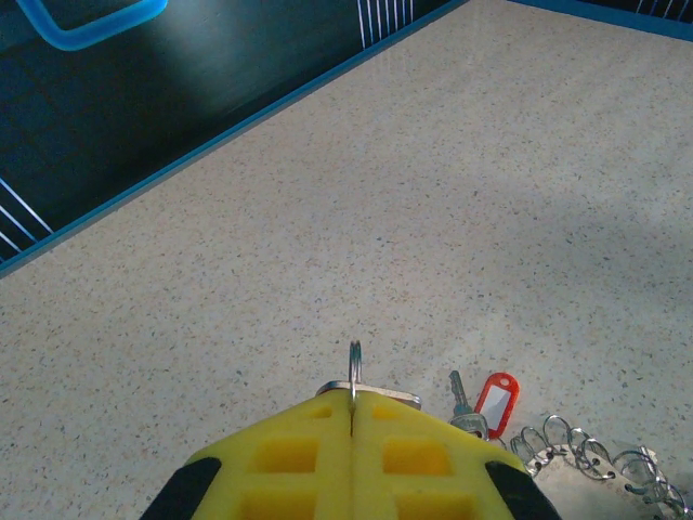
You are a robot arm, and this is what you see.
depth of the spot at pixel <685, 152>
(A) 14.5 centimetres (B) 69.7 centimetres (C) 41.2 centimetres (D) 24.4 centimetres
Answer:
C
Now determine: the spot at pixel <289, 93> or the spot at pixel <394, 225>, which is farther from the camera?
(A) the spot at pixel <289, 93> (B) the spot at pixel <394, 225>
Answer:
A
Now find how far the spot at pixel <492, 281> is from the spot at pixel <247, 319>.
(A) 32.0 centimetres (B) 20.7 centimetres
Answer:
B
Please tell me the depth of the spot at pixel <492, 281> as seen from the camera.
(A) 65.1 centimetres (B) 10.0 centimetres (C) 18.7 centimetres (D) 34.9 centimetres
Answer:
D
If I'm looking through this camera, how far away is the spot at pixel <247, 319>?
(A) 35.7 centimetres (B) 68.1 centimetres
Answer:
A
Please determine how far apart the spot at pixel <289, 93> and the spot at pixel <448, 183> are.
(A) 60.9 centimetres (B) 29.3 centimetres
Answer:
B
